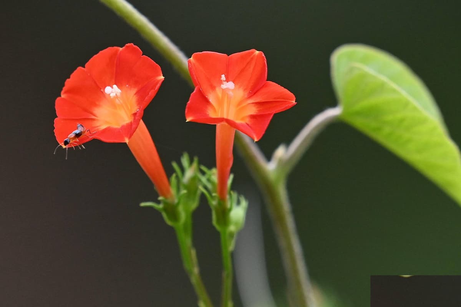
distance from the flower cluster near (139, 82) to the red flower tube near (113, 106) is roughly 0.9 cm
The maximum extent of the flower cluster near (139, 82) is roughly 4.3 cm.
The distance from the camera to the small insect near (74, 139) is 13.4 cm.
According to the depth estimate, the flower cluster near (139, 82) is 13.5 cm from the camera.
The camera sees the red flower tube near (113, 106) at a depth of 14.0 cm.
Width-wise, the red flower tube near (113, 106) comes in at 2.2 cm.
